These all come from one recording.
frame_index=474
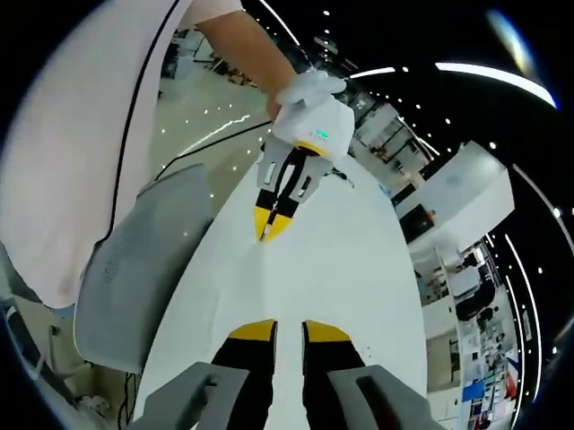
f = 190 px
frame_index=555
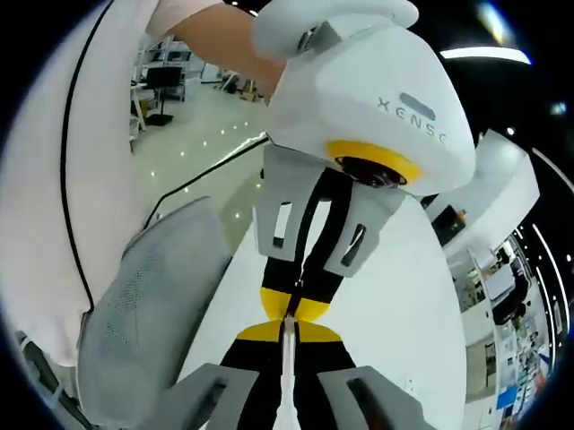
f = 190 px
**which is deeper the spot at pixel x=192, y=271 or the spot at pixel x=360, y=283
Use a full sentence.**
From the camera's viewpoint, the farther of the spot at pixel x=192, y=271 and the spot at pixel x=360, y=283 is the spot at pixel x=360, y=283.

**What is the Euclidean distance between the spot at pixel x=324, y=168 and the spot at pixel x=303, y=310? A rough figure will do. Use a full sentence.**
From the spot at pixel x=324, y=168 to the spot at pixel x=303, y=310 it is 9 cm.

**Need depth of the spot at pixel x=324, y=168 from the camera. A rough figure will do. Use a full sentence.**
Looking through the camera, the spot at pixel x=324, y=168 is about 9 cm away.

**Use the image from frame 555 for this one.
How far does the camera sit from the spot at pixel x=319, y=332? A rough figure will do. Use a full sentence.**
The distance between the camera and the spot at pixel x=319, y=332 comes out to 9 cm.

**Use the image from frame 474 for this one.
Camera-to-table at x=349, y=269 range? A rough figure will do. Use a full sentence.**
The camera depth at the table at x=349, y=269 is 67 cm.

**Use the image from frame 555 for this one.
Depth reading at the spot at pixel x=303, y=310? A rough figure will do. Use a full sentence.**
Along the camera's viewing axis, the spot at pixel x=303, y=310 is 12 cm out.

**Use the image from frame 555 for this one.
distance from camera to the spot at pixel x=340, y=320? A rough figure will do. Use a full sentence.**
In camera coordinates, the spot at pixel x=340, y=320 has a depth of 42 cm.

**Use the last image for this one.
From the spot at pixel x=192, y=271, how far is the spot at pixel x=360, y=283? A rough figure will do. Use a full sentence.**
distance from the spot at pixel x=192, y=271 to the spot at pixel x=360, y=283 is roughly 45 cm

